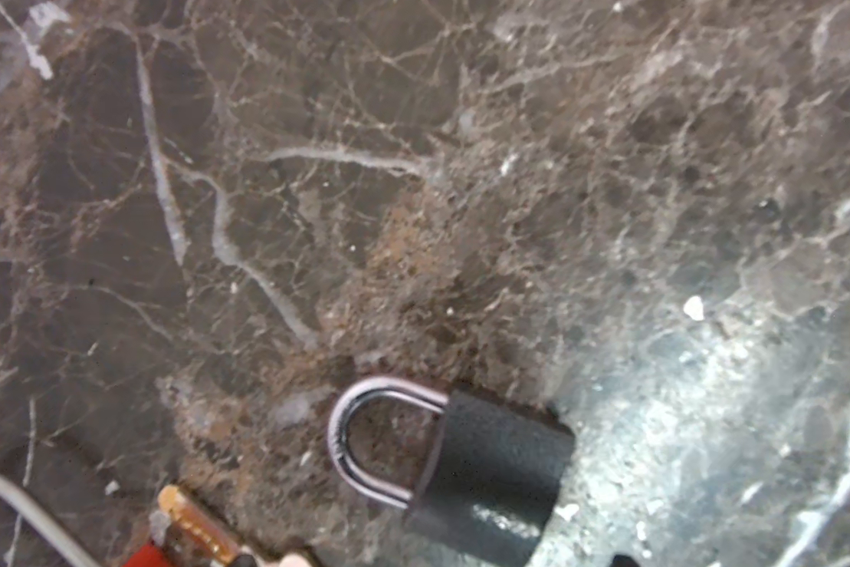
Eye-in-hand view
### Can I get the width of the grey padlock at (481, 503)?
Around 3.1 cm.

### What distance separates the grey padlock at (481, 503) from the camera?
Around 10.8 cm.

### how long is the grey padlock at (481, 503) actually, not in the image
Around 5.2 cm.

